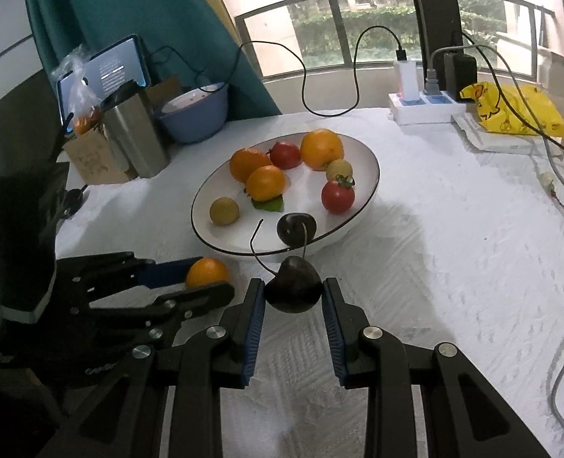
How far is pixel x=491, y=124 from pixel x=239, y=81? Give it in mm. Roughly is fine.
391 mm

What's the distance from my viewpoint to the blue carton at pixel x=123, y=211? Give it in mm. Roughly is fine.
This photo doesn't show any blue carton.

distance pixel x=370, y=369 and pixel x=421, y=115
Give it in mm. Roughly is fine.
324 mm

